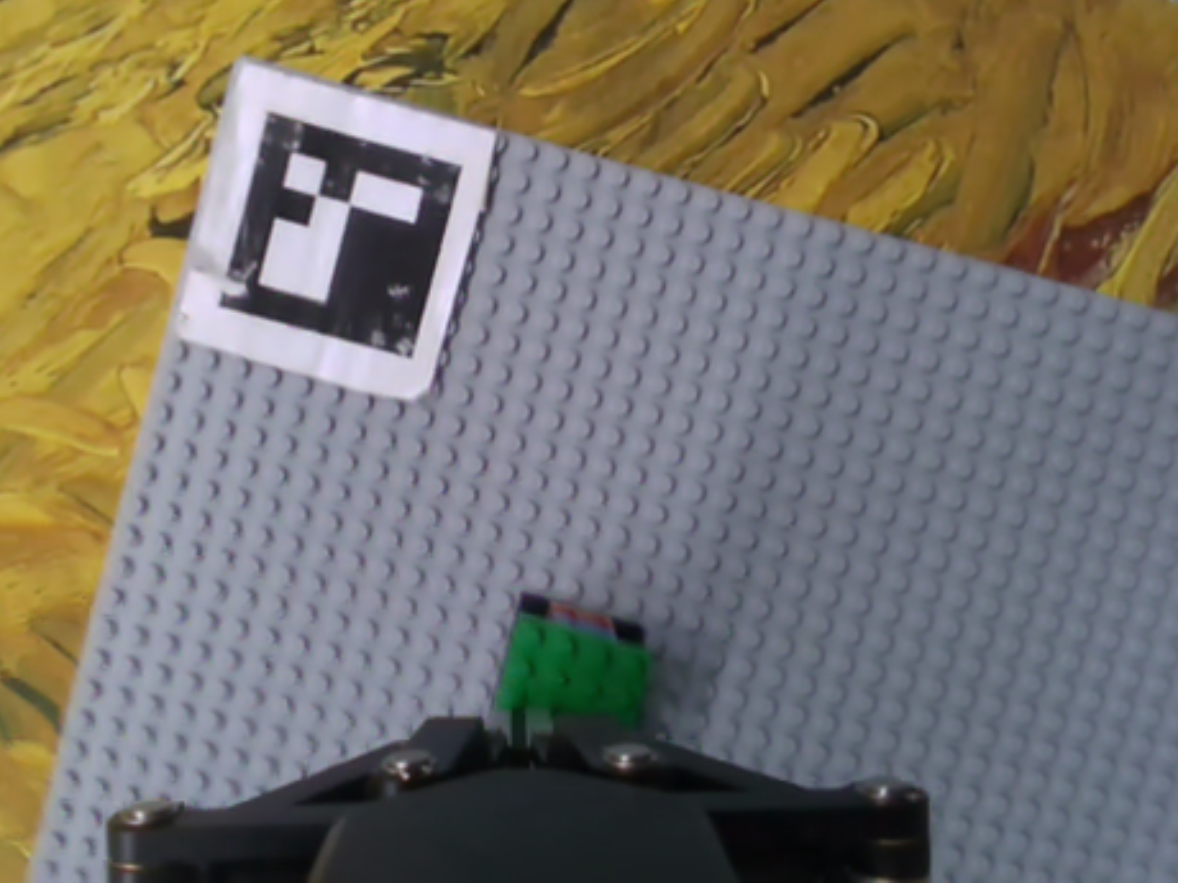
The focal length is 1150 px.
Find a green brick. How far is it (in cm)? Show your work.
Position in the image: (572, 671)
Edges: (505, 661), (650, 679)
Size in pixels = sqrt((650 - 505)**2 + (679 - 661)**2) = 146 px
Real size ~ 3.4 cm
Distance = focal length * real size / size in pixels = 1150 * 3.4 / 146 = 26.8 cm
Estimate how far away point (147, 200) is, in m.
0.290
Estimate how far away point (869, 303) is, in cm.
29.2
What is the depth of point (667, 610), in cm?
29.4
